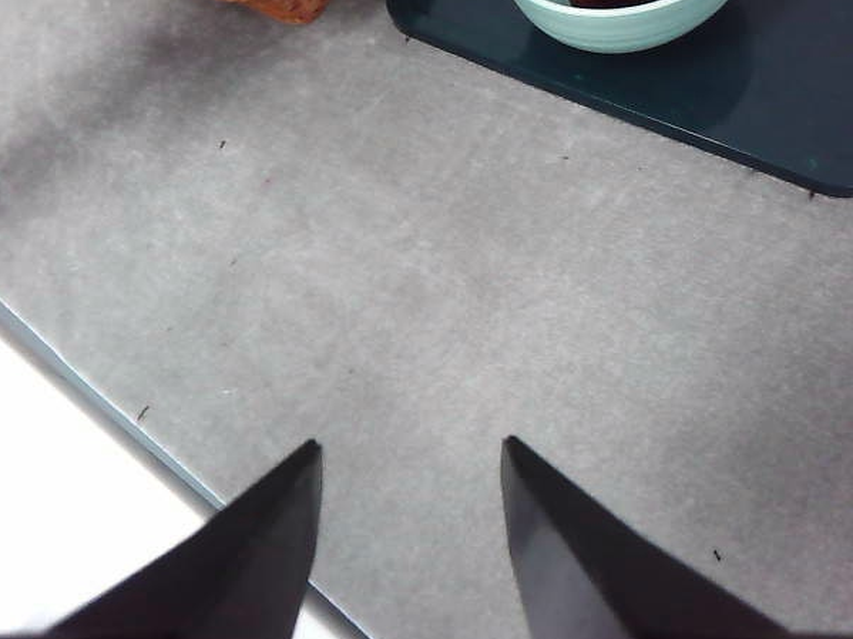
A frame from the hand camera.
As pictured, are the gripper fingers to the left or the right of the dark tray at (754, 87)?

Left.

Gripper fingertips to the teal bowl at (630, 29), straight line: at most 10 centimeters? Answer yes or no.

No.

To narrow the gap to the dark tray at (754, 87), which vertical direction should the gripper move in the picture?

Up.

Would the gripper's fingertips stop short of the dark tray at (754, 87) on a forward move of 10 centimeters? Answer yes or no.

Yes.

